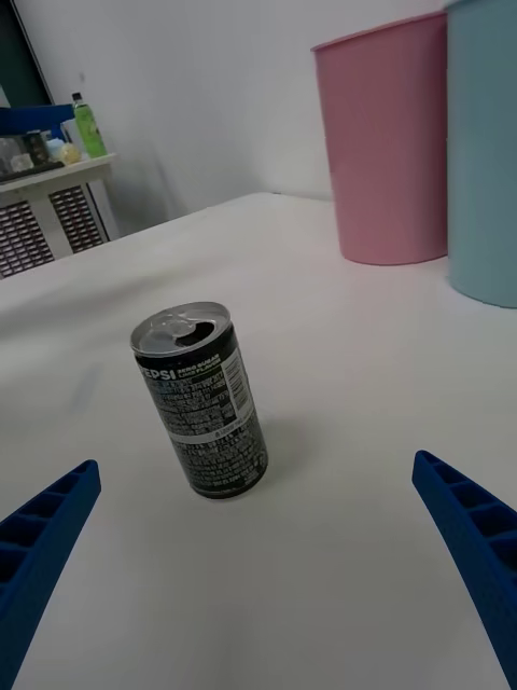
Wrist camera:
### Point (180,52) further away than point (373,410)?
yep

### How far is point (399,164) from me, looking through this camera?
0.410 m

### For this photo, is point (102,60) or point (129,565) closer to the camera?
point (129,565)

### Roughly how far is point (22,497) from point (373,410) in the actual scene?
0.240 m

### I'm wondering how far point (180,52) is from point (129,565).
1.101 m

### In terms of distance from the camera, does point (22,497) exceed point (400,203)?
nope

